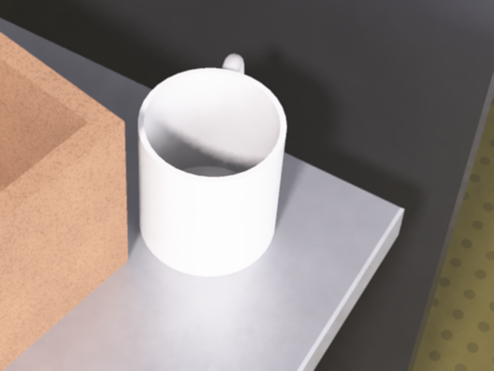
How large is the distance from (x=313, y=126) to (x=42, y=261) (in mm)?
301

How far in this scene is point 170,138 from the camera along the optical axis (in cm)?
77.7

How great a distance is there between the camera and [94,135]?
66.9cm

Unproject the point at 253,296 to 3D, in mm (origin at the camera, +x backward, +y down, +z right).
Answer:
(-760, 61, 4)

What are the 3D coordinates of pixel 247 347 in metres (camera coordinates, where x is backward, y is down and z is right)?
(-0.740, 0.087, 0.000)

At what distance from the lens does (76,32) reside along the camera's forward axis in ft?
3.298

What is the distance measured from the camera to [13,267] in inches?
26.37

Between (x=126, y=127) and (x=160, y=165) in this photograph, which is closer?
(x=160, y=165)

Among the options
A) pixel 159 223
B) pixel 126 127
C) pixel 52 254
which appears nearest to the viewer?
pixel 52 254

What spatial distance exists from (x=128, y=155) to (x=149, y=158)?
10.7 centimetres

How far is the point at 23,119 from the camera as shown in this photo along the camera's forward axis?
0.722 m

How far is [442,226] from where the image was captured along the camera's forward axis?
943mm

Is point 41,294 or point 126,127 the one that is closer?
point 41,294

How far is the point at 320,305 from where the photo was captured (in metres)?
0.759

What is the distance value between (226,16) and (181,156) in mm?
147

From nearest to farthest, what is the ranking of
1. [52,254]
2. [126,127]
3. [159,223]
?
[52,254] → [159,223] → [126,127]

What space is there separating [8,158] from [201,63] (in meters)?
0.226

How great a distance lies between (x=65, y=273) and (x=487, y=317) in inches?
47.36

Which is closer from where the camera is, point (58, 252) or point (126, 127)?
point (58, 252)

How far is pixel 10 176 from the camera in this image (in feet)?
2.555

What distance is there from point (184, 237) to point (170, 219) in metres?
0.014

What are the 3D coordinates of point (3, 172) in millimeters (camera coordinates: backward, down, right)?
(-782, -7, -139)

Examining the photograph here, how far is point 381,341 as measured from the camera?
1083mm
